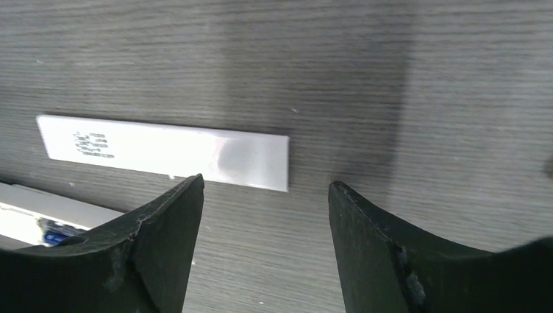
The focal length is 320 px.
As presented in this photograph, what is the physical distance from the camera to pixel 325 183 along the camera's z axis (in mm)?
153

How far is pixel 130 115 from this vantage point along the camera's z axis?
169 mm

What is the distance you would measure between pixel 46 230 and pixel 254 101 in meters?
0.160

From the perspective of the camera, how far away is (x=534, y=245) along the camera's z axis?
39mm

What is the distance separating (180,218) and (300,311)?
119mm

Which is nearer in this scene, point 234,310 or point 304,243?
point 304,243

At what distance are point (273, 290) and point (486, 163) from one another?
0.132 metres

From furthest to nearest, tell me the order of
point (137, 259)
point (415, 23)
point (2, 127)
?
1. point (2, 127)
2. point (415, 23)
3. point (137, 259)

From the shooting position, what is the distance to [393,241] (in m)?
0.078

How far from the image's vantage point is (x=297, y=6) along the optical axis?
0.125 metres

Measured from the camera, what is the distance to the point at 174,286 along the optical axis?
107 millimetres

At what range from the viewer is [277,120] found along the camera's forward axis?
147 millimetres

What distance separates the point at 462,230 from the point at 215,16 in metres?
0.144

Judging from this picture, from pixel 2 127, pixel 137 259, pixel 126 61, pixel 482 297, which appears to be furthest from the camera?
pixel 2 127

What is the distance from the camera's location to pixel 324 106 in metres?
0.138

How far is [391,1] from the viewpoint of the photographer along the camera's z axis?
0.378ft

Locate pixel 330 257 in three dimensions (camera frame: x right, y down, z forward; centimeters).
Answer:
(2.9, 5.3, 17.0)

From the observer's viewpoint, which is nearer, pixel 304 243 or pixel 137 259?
pixel 137 259

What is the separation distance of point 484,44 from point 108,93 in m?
0.173

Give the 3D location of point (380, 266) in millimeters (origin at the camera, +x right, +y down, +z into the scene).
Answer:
(26, 27, 80)

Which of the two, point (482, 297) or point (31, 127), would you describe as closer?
point (482, 297)

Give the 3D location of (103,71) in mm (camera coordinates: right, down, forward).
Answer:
(-90, -44, 163)

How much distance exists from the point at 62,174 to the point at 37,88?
5.7 cm
